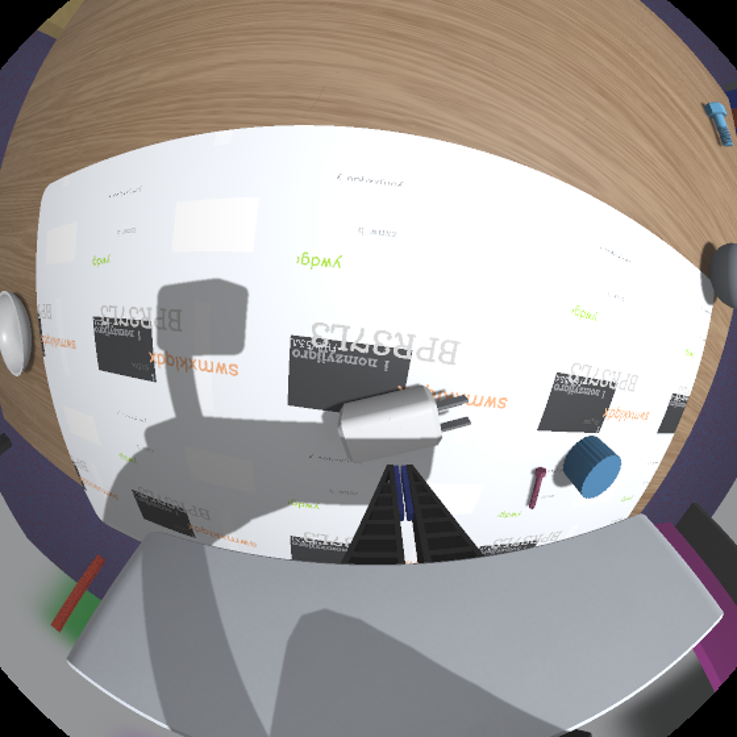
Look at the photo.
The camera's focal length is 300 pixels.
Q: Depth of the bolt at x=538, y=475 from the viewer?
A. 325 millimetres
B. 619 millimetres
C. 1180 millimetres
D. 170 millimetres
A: D
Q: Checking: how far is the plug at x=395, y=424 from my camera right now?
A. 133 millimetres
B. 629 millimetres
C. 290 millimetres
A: A
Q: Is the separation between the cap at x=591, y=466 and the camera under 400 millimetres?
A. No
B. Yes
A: B
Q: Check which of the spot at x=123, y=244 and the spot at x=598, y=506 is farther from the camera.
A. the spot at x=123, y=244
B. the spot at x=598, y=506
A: B
